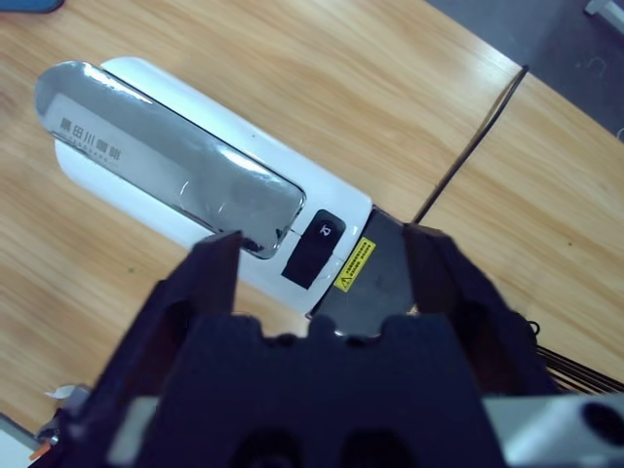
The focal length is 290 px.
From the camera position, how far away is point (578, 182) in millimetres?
410

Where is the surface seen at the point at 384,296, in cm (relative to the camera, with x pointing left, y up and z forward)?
(-5.2, -4.0, 23.2)

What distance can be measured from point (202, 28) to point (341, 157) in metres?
0.252

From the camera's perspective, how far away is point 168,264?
0.388 m

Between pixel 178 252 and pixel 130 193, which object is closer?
pixel 130 193

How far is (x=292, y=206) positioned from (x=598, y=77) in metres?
1.777

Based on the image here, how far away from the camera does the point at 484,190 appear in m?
0.405

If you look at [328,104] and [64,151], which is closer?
[64,151]

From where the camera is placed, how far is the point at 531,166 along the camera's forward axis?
407mm

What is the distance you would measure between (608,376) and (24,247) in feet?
2.788

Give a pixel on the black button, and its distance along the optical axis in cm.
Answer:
(316,244), 17.4 cm

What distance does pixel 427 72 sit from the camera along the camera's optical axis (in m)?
0.398

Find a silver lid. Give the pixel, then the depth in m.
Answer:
(175, 156), 0.171 m

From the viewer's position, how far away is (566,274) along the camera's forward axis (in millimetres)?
414

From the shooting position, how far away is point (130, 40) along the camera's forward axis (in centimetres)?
37.7

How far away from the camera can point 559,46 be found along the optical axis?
1.205 metres

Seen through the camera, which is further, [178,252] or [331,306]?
[178,252]

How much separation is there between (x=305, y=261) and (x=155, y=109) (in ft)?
0.419

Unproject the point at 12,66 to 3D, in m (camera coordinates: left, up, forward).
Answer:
(0.422, 0.248, 0.369)
